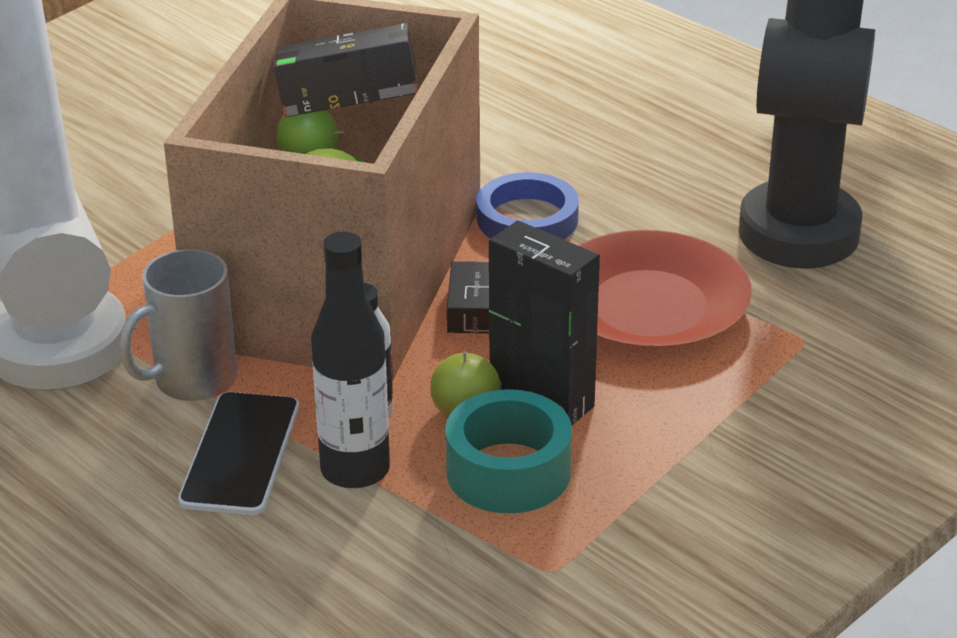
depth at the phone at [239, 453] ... 172 centimeters
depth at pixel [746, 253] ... 197 centimeters
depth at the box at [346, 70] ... 185 centimeters
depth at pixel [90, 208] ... 205 centimeters
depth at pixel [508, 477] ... 164 centimeters
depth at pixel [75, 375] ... 180 centimeters
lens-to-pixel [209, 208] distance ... 175 centimeters
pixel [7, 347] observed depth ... 180 centimeters
